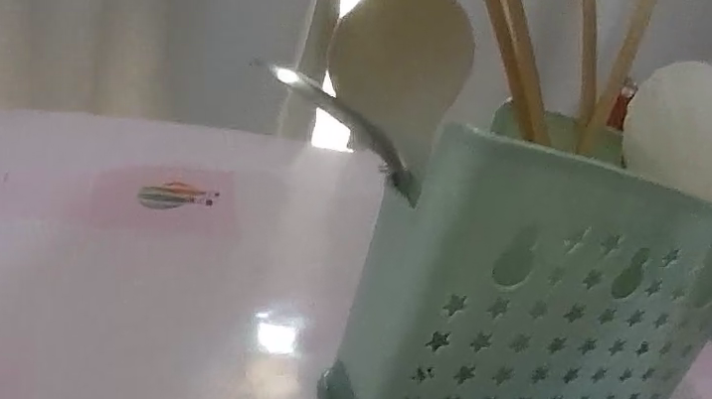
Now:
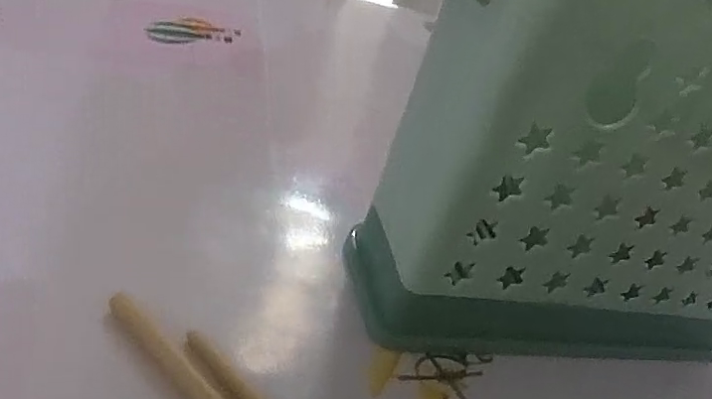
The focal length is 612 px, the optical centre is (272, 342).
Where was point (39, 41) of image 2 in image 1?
[47, 207]
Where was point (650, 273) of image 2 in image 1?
[568, 386]
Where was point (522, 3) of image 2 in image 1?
[438, 209]
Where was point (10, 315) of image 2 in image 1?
out of view
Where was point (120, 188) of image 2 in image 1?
[134, 348]
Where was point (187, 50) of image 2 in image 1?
[174, 213]
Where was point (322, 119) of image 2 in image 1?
[293, 274]
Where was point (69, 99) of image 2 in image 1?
[80, 266]
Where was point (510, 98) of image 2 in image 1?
[433, 280]
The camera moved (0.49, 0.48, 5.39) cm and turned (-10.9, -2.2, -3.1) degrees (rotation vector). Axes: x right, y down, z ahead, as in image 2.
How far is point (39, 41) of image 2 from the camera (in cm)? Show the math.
In image 1: (47, 207)
Lens distortion: too large to triangulate
Depth ≈ 27.4 cm
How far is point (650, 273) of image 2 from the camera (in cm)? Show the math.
In image 1: (568, 386)
Lens distortion: too large to triangulate
Depth ≈ 18.2 cm
